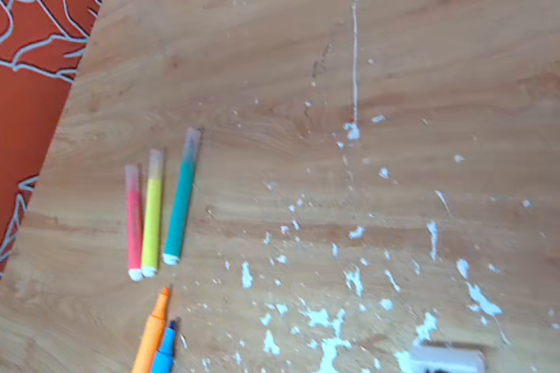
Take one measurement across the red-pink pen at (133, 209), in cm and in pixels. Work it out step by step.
Physical span ≈ 13.3 cm
Opposite edges: (132, 164), (136, 280)
Apparent span = sqrt((136 - 132)^2 + (280 - 164)^2) = 116 px
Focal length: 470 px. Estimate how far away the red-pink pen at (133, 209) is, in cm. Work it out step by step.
Depth = focal length * physical span / apparent span = 470 * 13.3 / 116 = 53.9 cm
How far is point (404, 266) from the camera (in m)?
0.303
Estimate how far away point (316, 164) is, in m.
0.386
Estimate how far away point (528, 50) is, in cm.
30.4
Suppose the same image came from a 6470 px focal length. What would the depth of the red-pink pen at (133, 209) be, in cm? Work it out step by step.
Depth = focal length * physical span / apparent span = 6470 * 13.3 / 116 = 741.8 cm
